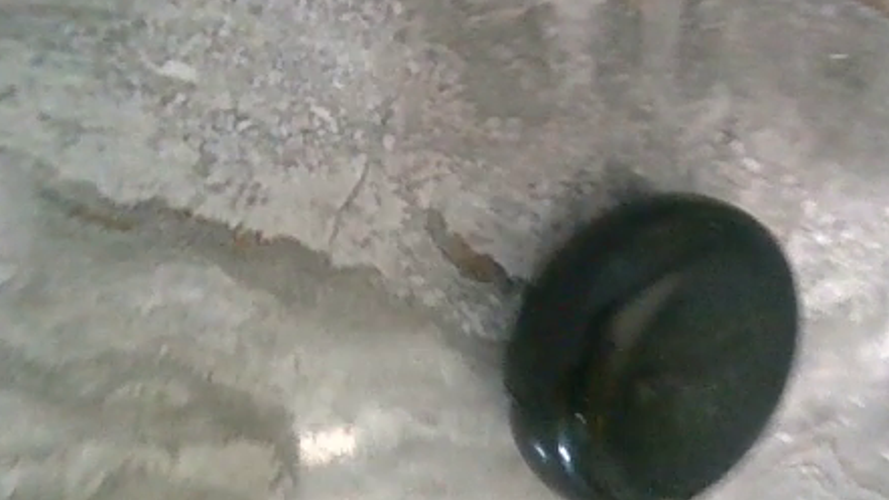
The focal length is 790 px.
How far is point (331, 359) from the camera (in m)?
0.105
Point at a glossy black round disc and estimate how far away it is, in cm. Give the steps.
Location: (650, 355)
Endpoints: (534, 470), (769, 235)
Apparent span = sqrt((769 - 534)^2 + (470 - 235)^2) = 332 px
True span ≈ 4.8 cm
Distance = focal length * true span / apparent span = 790 * 4.8 / 332 = 11.4 cm
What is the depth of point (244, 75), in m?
0.087
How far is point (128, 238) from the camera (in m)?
0.086
